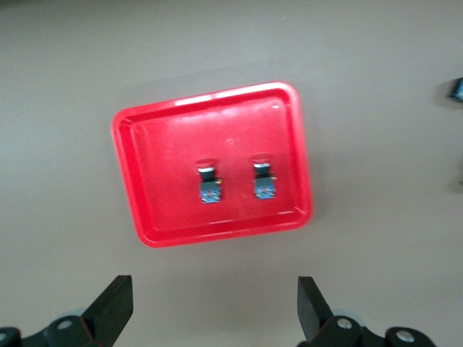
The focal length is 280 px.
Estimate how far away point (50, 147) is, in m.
0.53
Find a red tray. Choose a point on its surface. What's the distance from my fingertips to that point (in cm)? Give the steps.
Where the fingertips would meet: pixel (216, 282), depth ≈ 16.4 cm
Red tray: pixel (228, 128), depth ≈ 51.1 cm
Forward = object depth - fingertip depth = 51.1 - 16.4 = 34.7 cm
Right of the fingertips ≈ 0.2 cm
Down from the fingertips ≈ -15.0 cm
Total distance = √(forward² + right² + down²) = √(34.7² + 0.2² + (-15.0)²) = 37.8 cm
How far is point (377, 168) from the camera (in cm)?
51.0
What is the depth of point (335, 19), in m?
0.47
